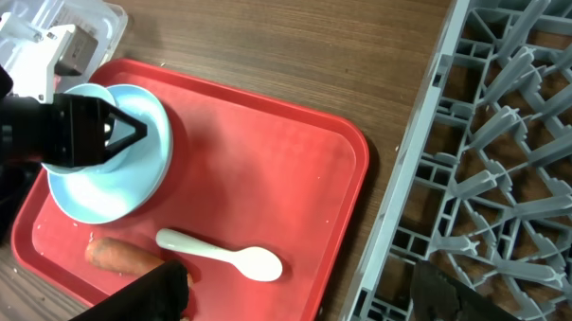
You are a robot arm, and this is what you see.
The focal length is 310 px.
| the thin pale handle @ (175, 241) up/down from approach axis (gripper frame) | 15.8 centimeters down |
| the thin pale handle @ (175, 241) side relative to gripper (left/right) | Left |
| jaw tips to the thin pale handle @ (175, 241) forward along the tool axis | 20.9 centimeters |
